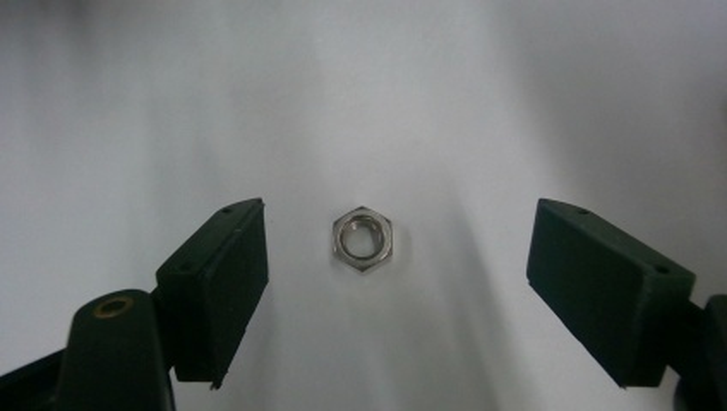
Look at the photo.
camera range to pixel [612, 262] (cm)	7.2
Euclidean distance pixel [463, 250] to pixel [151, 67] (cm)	15.7
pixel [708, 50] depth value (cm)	15.7
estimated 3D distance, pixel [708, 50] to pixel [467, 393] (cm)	17.3
